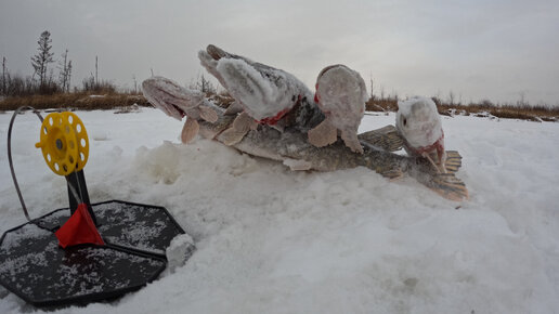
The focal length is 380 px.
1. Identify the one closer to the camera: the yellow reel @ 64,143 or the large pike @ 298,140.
The yellow reel is closer.
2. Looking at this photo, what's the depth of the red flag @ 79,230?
Around 47.2 centimetres.
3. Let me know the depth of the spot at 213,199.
Approximately 58.9 centimetres.
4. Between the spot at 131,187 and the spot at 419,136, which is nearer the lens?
the spot at 419,136
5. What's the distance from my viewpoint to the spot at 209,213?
Estimated at 55.6 centimetres.
